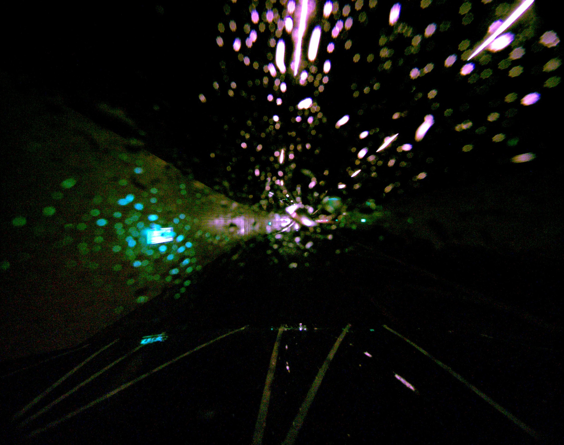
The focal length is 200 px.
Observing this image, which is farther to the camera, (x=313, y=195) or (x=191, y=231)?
(x=313, y=195)

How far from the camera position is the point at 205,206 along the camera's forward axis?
24.4 feet

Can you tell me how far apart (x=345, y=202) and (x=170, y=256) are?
129 ft

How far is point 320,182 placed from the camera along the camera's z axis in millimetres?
18780

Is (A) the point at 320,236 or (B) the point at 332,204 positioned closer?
(A) the point at 320,236

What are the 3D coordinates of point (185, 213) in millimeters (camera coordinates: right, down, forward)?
(-2820, -333, 5729)

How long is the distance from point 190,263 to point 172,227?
1.45 metres

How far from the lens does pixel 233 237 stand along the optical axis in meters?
12.4

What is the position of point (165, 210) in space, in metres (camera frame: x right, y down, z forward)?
(-2.78, -0.33, 4.68)

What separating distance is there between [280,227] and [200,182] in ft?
105

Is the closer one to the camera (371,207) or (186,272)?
(186,272)

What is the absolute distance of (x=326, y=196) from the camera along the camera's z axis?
1210 inches

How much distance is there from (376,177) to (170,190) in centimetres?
1642

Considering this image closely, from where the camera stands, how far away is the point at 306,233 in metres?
21.4

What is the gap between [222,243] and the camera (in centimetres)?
984

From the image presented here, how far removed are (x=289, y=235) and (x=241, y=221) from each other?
7010 mm

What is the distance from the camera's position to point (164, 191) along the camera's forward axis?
4643 millimetres

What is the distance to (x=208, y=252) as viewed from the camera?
7708mm

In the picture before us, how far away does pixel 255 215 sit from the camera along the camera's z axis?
20553mm

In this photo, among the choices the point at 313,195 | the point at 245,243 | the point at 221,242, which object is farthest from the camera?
the point at 313,195

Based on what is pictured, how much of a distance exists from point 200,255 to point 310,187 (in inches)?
651

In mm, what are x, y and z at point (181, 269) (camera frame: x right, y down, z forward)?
(-2779, 1226, 5426)

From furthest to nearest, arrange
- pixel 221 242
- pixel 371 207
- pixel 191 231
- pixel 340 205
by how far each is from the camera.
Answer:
1. pixel 340 205
2. pixel 371 207
3. pixel 221 242
4. pixel 191 231
